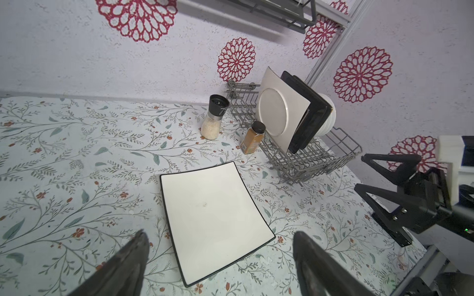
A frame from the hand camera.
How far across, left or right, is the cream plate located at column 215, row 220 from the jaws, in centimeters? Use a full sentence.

Relative to the jaws, the side-to-side position of the cream plate located at column 215, row 220 is 1.4 centimeters to the left.

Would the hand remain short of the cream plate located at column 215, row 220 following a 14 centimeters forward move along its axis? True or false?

True.

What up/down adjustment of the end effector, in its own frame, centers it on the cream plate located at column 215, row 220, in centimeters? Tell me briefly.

You'd move 22.9 centimeters down.

